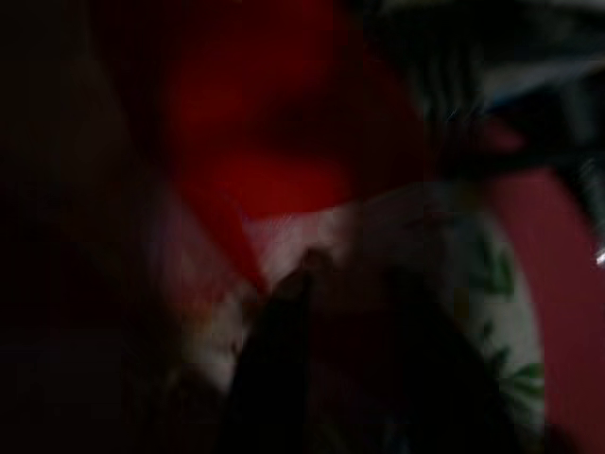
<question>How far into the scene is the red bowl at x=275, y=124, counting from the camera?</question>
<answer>The camera is 10.4 cm from the red bowl at x=275, y=124.</answer>
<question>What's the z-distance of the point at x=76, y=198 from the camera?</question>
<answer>The depth is 10.3 cm.</answer>
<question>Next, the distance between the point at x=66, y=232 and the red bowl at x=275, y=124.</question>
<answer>approx 6.4 cm</answer>
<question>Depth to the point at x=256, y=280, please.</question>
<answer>Estimated at 10.5 cm.</answer>
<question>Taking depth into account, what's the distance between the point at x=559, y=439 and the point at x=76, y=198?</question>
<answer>Around 15.1 cm, point to point.</answer>
